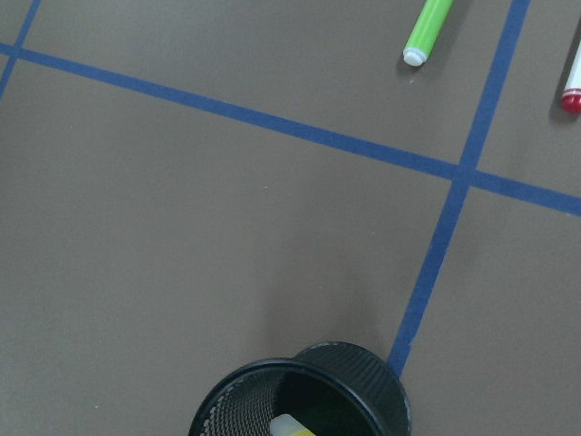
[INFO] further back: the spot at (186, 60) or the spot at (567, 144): the spot at (186, 60)
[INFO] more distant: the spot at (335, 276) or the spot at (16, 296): the spot at (16, 296)
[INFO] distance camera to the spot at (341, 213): 0.28 m
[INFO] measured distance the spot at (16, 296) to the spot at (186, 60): 0.23 m
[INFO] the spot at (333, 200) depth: 0.28 m
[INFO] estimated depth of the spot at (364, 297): 0.27 m
